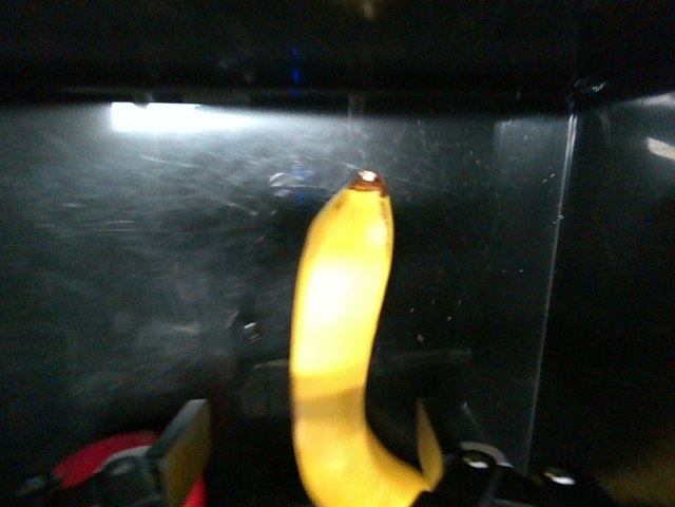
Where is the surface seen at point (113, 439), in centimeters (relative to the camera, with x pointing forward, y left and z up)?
(19.3, 10.9, -8.7)

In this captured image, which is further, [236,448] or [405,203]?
[236,448]

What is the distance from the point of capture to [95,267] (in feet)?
0.605

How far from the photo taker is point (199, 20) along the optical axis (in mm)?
134

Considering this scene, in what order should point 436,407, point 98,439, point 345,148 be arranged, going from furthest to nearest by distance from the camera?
point 98,439
point 345,148
point 436,407

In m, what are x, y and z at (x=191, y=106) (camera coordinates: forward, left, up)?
(0.171, 0.063, 0.064)

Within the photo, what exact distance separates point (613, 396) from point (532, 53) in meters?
0.146

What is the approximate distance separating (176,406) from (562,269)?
20.4cm

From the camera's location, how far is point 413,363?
8.30 inches

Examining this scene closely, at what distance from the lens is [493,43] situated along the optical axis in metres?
0.147

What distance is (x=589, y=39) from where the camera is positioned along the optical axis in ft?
0.472

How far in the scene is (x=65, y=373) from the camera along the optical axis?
0.196 metres

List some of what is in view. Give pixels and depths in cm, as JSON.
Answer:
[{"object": "box floor", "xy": [157, 244], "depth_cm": 18.4}, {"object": "banana", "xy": [339, 306], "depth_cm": 16.0}]

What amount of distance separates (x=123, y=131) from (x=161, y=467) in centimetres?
13.2

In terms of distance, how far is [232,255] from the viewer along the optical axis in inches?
7.42

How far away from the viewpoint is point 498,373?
0.711 feet

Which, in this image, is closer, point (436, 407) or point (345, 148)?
point (436, 407)

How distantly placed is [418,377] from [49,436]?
18.9cm
